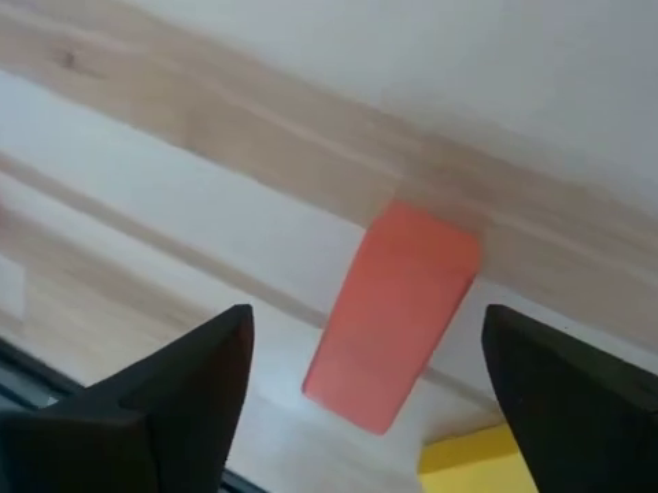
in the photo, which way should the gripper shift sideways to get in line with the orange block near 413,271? right
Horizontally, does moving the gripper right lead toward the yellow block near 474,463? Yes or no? yes
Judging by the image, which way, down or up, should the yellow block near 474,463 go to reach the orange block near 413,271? up
